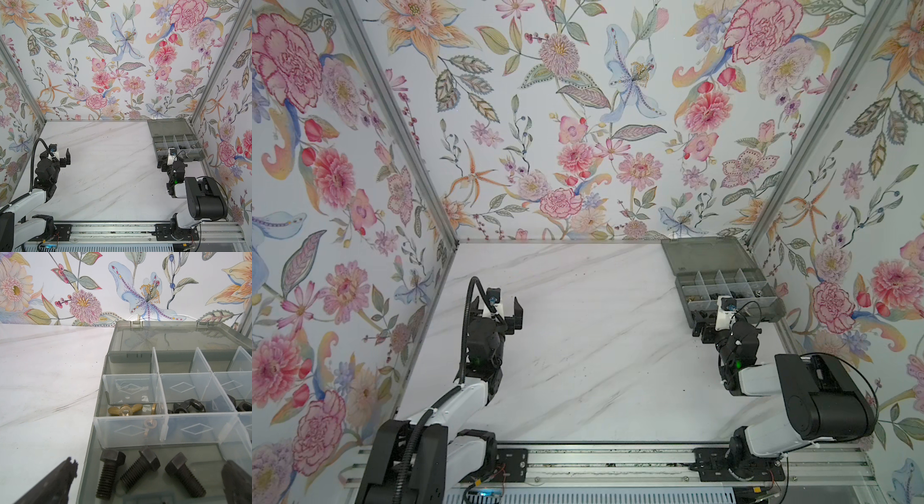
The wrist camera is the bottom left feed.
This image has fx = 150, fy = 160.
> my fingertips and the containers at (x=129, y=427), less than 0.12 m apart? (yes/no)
yes
